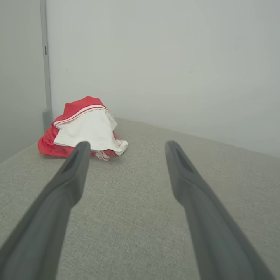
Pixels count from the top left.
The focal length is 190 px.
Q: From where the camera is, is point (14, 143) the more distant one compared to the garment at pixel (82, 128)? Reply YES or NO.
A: YES
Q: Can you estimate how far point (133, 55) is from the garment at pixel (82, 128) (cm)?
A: Straight line: 42.4 centimetres.
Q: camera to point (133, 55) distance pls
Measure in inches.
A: Around 26.5 inches.
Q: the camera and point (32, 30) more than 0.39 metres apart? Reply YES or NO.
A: YES
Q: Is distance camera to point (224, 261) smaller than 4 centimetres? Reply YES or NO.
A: NO
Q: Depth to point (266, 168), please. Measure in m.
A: The depth is 0.409 metres.
